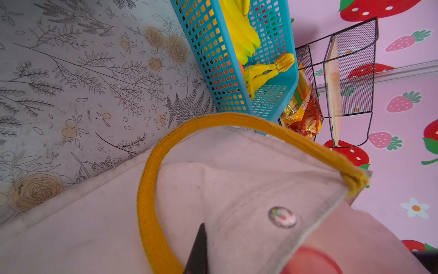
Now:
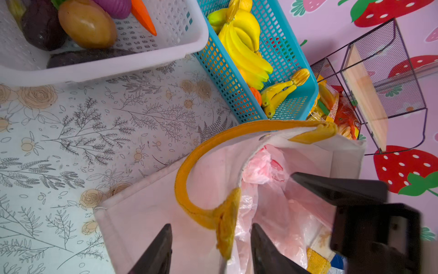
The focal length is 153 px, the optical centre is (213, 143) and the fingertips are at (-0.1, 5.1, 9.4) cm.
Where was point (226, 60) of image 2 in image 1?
[216, 14]
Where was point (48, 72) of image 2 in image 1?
out of view
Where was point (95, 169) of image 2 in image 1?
out of view
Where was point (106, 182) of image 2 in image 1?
[5, 172]
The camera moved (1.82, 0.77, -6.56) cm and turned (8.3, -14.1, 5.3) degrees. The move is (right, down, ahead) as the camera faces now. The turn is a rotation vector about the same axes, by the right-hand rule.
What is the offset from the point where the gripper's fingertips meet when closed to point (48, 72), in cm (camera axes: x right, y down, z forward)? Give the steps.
Same point in image 1: out of view, so can't triangulate
Depth: about 15.3 cm
Right of the camera: about -16.4 cm
Down from the camera: about -6.7 cm
From the fingertips = (right, down, depth) - fingertips = (-16.4, -6.7, 15.3) - (-0.1, 5.1, 9.4) = (-16.3, -11.8, 5.9) cm
Would closing now pinch that exact spot? no
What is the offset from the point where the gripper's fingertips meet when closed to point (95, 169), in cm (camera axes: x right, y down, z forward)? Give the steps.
Same point in image 1: out of view, so can't triangulate
Depth: about 24.5 cm
Right of the camera: about -18.8 cm
Down from the camera: about 3.8 cm
From the fingertips = (right, down, depth) - fingertips = (-18.8, 3.8, 24.5) - (-0.1, 5.1, 9.4) = (-18.7, -1.3, 15.1) cm
Would closing now pinch that exact spot? no
